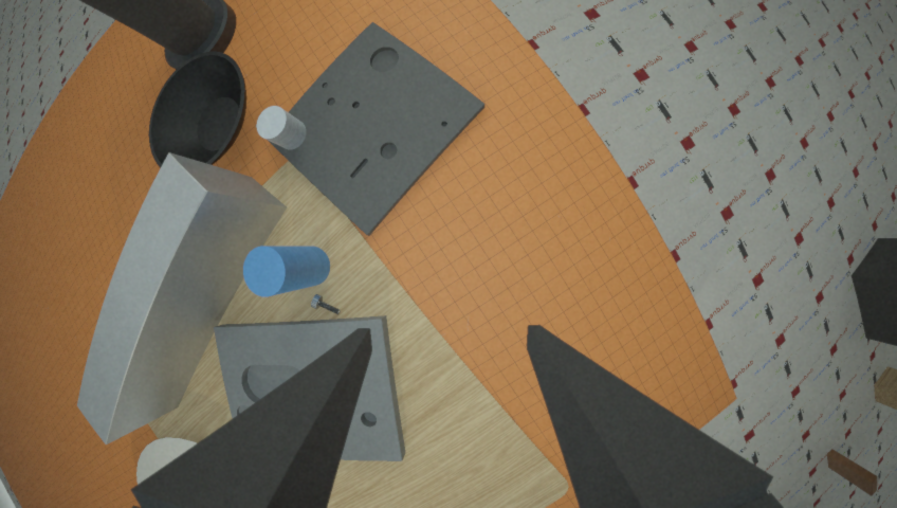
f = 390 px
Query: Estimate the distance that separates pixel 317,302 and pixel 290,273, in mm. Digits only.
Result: 68
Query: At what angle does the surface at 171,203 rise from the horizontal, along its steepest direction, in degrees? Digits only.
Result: 0
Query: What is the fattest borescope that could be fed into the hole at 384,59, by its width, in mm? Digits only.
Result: 25
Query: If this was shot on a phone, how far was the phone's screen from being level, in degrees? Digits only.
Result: 5
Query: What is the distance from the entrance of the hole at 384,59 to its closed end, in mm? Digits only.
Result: 6
